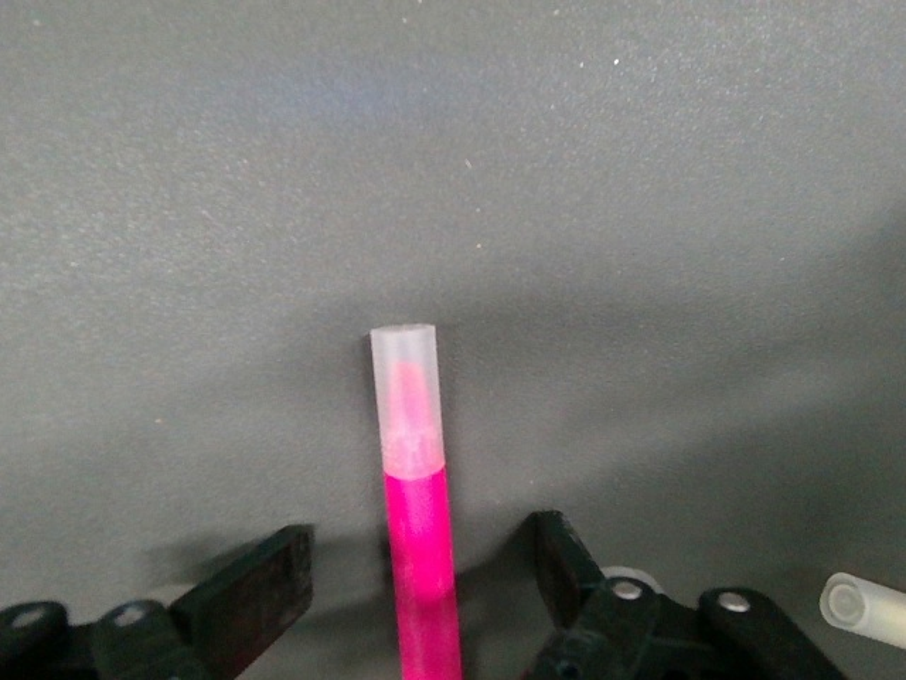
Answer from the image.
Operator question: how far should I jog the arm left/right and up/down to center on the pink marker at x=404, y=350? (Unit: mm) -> left 2 millimeters and up 64 millimeters
